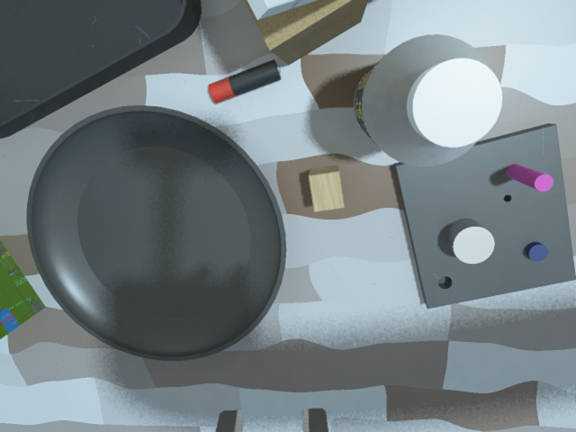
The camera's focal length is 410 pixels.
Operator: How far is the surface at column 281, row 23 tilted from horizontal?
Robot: 0°
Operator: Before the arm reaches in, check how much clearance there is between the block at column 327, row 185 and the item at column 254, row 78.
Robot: 6.7 centimetres
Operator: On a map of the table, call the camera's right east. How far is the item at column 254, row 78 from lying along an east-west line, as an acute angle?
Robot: 19°
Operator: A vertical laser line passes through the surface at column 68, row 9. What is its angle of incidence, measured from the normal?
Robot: 0°
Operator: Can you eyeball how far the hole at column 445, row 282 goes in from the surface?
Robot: 1.0 centimetres
